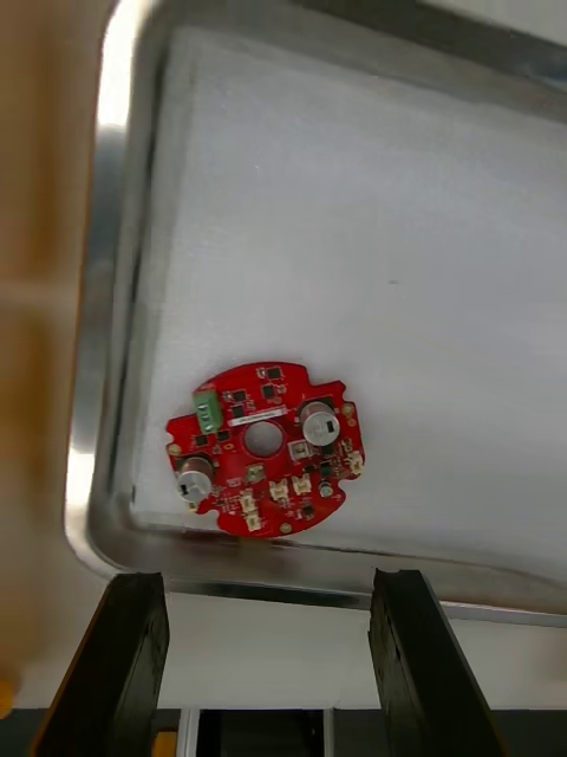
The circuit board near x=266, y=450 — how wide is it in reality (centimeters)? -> roughly 9.1 centimeters
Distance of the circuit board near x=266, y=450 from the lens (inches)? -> roughly 8.8 inches
